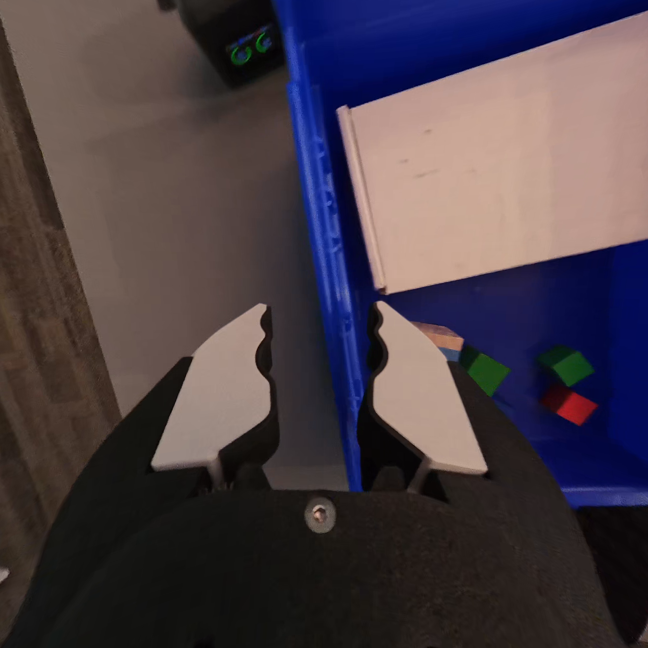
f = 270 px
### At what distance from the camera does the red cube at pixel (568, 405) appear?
Approx. 199 mm.

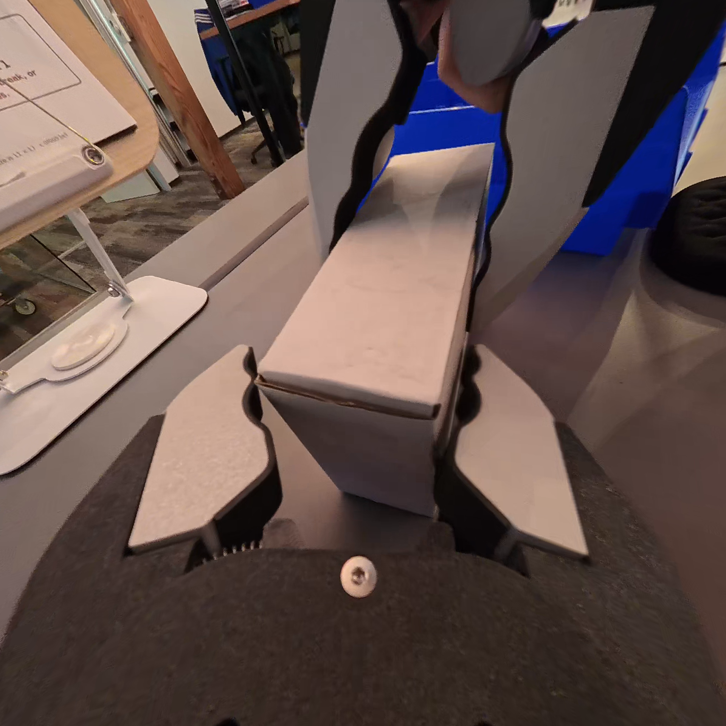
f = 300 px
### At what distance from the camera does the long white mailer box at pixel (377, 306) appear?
Approx. 90 mm.

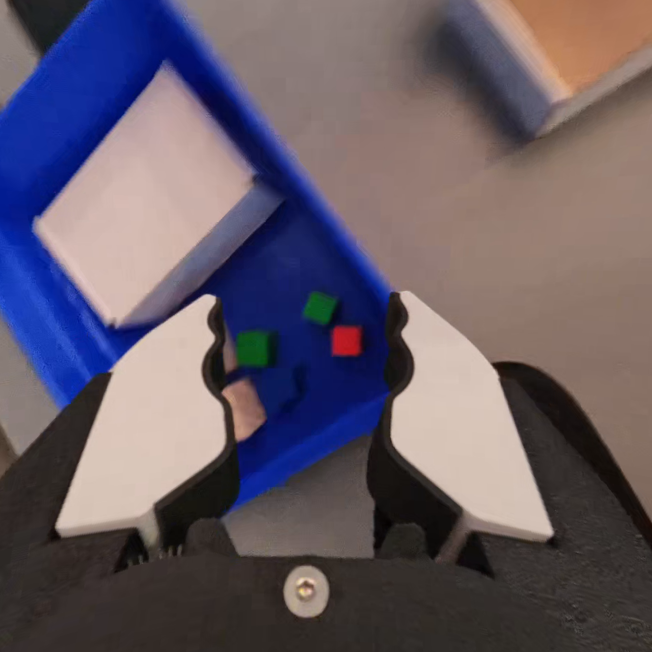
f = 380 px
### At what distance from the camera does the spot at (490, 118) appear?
Approx. 260 mm.

